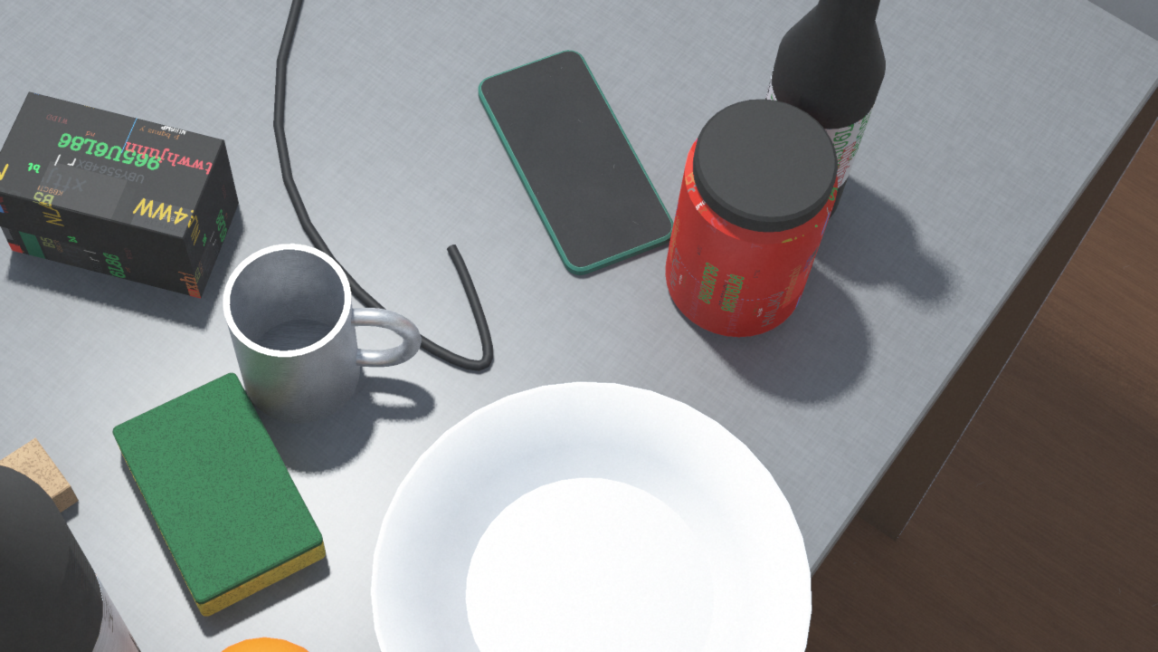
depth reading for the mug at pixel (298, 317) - 104.8 centimetres
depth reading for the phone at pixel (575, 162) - 110.3 centimetres
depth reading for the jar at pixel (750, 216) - 94.3 centimetres
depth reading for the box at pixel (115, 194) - 100.3 centimetres
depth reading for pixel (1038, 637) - 195.6 centimetres
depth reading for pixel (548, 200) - 109.0 centimetres
